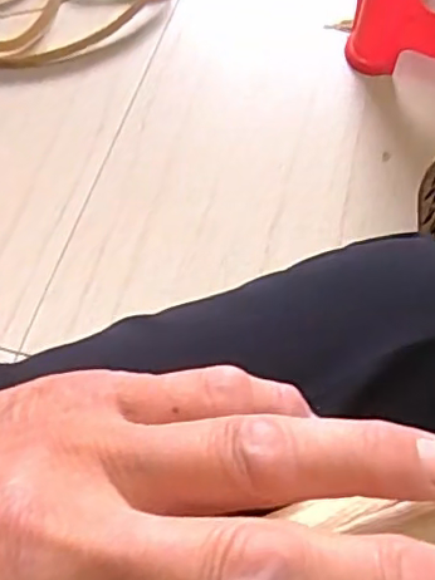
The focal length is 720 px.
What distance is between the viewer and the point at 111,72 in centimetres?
91.5

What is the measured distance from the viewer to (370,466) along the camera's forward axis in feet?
0.532

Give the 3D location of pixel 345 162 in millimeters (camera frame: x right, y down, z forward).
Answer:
(155, -155, 850)

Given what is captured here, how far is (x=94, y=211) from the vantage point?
862 millimetres

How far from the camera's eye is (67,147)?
0.892 m

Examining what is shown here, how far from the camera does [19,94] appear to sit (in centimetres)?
91.9

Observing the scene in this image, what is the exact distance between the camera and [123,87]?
90.3 cm

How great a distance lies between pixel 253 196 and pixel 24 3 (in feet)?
1.392

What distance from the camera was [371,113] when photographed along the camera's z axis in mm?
873

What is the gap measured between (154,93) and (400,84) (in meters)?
0.308

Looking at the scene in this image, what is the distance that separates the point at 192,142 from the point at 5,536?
29.62 inches

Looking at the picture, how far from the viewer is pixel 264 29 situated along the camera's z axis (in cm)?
91.7

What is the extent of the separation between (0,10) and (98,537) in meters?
0.960

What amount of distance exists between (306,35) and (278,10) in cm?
5.7

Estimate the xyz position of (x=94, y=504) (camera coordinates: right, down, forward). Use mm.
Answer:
(-25, 44, 158)

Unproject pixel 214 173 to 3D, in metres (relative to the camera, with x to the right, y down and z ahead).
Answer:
(-0.003, -0.140, 0.851)

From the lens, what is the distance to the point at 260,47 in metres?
0.907

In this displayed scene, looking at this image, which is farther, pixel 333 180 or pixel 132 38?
pixel 132 38

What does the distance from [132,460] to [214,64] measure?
813 millimetres
